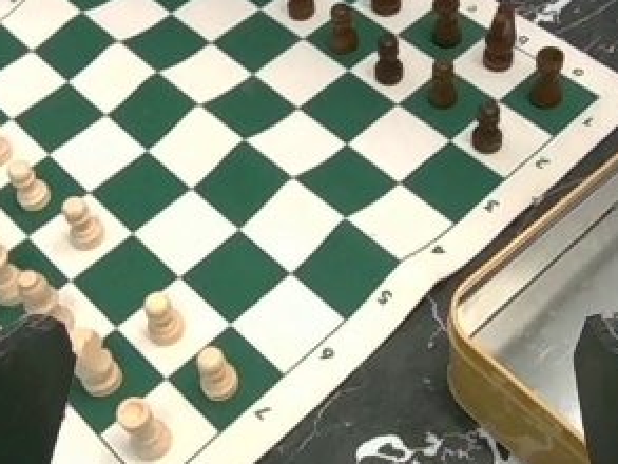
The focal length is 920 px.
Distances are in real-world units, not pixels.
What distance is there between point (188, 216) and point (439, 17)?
17.3 cm

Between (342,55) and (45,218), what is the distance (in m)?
0.179

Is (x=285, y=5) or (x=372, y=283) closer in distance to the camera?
(x=372, y=283)

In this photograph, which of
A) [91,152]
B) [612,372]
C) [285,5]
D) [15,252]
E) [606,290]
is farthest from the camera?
[285,5]

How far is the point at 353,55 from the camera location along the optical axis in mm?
503

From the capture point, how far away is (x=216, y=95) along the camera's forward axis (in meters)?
0.497

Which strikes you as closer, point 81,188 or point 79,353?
point 79,353

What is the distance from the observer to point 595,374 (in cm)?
13.6

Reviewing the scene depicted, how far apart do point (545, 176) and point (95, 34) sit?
0.270 meters

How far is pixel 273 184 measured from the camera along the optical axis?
0.458 meters

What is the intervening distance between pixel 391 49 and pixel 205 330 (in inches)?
6.80

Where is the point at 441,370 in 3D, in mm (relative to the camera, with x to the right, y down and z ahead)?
(58, 60, 394)

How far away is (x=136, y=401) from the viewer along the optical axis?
369 mm

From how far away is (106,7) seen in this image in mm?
548

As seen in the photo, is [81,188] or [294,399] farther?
[81,188]

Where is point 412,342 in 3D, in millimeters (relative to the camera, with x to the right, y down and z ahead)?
(46, 49, 402)

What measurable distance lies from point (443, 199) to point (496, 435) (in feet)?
0.405

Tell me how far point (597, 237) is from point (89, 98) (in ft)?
0.916

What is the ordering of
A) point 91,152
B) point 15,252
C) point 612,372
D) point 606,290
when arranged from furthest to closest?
1. point 91,152
2. point 15,252
3. point 606,290
4. point 612,372

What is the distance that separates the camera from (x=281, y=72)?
50.2 cm

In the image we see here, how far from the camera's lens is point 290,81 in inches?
19.57

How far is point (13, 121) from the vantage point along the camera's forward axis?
50.4 cm

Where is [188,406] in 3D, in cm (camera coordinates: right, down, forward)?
(-5.1, 7.5, 39.7)
